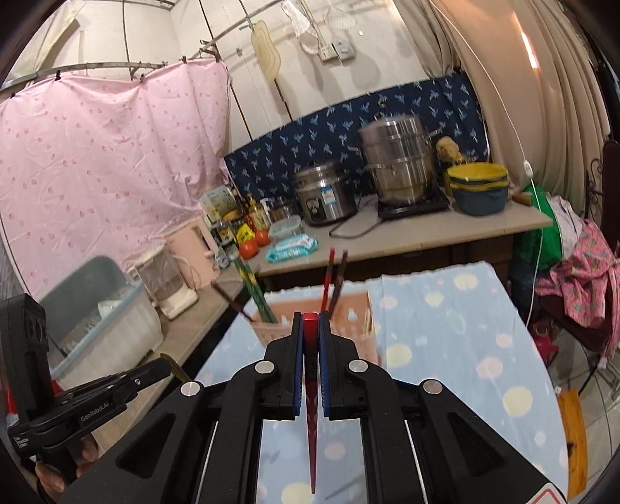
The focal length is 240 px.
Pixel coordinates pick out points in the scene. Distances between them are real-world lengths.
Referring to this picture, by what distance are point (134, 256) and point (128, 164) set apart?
1.283 feet

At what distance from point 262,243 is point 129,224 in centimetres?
60.9

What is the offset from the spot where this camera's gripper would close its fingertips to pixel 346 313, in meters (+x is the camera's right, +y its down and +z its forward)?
(0.054, 0.048, 0.247)

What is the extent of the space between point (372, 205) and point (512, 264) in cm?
71.0

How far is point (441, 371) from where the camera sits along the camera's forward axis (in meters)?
0.316

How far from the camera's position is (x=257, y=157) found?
1.262 m

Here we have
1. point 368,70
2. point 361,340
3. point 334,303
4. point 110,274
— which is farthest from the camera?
point 368,70

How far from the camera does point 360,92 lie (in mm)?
1026

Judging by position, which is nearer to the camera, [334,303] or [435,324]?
[334,303]

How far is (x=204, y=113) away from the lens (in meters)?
1.071

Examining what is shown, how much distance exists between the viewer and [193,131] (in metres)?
1.027

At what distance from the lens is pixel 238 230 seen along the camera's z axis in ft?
3.913

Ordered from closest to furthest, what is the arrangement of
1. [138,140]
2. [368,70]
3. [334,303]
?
[334,303], [138,140], [368,70]

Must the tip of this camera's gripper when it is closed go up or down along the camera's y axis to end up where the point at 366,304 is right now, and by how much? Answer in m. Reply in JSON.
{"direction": "down", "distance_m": 0.030}

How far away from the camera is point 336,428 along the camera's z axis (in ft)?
0.968

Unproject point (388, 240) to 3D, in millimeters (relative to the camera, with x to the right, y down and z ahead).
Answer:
(243, -65, 737)

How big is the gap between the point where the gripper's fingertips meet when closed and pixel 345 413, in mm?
69

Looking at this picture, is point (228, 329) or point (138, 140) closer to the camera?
point (228, 329)

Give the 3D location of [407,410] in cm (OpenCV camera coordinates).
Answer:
(2.9, 4.5, 5.8)

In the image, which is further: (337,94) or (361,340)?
(337,94)

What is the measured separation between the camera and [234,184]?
1404mm

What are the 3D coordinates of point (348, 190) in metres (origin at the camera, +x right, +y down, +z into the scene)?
(0.162, -0.307, 1.022)

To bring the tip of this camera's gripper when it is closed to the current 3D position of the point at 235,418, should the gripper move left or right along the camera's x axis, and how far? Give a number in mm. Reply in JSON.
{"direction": "left", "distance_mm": 21}

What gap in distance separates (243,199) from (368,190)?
2.470 ft

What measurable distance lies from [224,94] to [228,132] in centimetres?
25.8

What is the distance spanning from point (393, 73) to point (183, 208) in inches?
50.56

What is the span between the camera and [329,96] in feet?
3.539
